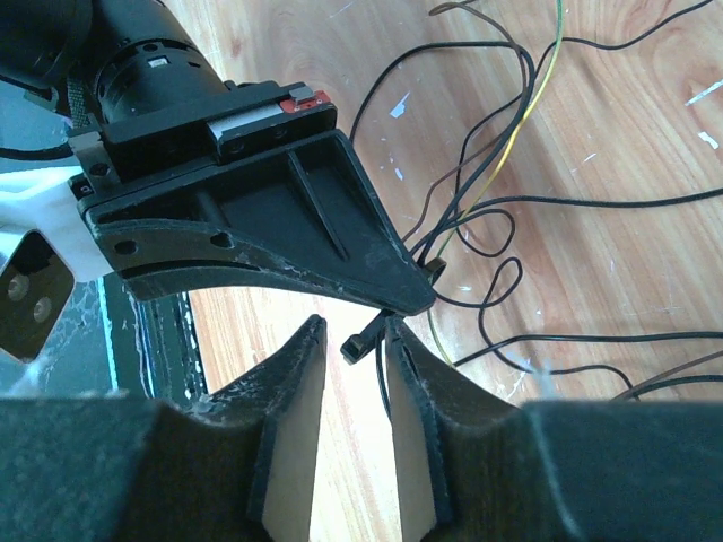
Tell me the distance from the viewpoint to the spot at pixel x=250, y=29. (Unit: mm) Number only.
353

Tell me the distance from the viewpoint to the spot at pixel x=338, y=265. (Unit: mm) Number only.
166

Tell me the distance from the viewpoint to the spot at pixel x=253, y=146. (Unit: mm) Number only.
165

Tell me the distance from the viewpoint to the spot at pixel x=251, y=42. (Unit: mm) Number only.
351

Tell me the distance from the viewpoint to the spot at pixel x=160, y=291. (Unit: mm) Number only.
179

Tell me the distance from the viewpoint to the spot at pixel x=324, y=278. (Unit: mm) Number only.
162

